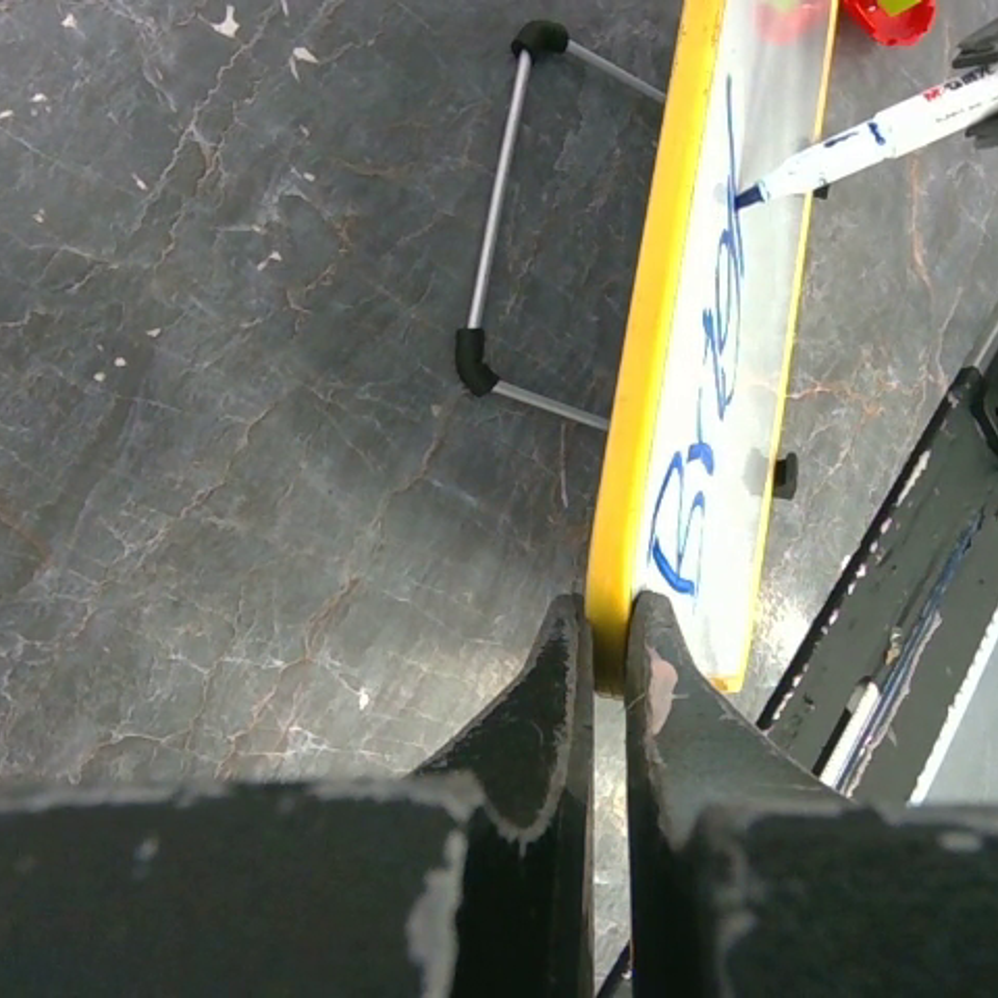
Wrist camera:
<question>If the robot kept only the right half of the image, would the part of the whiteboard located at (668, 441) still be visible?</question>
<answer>yes</answer>
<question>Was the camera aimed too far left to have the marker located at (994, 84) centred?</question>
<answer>yes</answer>
